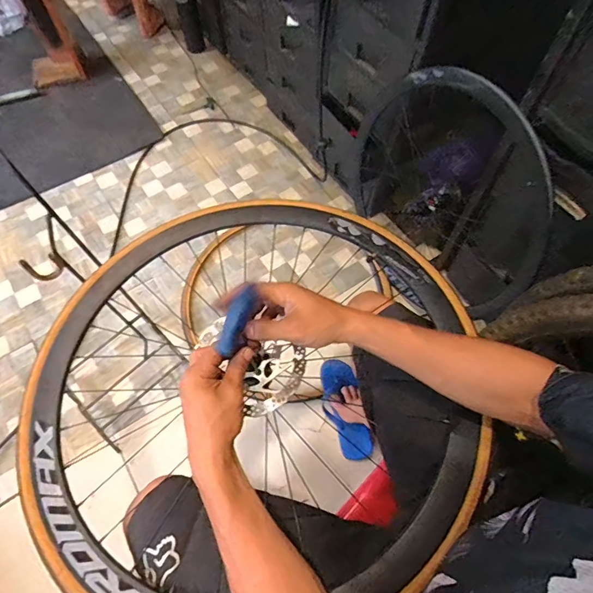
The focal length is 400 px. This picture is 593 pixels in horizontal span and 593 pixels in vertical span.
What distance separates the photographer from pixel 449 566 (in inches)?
15.69

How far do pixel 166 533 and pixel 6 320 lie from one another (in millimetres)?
1073

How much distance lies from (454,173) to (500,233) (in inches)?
9.16

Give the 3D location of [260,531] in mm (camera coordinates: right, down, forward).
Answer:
(-36, 236, 406)

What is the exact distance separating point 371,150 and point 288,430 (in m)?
0.854

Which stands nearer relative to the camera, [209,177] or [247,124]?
[209,177]

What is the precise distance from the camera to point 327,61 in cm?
124.3

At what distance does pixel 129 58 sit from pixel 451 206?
1.731 metres

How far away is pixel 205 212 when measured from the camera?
0.769m

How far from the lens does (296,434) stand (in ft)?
3.462

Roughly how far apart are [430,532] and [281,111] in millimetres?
1570

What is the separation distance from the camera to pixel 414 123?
1048mm

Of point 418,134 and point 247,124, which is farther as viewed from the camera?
point 247,124

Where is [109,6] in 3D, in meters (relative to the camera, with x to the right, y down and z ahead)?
(-0.931, -1.447, 2.016)

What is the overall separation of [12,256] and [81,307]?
89.9cm

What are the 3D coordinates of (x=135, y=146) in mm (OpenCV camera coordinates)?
(-649, -605, 1630)

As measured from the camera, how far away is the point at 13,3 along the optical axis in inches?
77.24

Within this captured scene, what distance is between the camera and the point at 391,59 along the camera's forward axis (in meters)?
1.010

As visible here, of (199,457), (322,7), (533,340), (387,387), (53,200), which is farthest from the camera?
(53,200)

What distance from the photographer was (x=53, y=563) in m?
0.470

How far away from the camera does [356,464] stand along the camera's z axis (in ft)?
3.447

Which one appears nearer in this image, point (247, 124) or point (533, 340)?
point (533, 340)

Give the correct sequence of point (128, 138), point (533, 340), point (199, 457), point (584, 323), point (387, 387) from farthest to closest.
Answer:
point (128, 138)
point (533, 340)
point (584, 323)
point (387, 387)
point (199, 457)
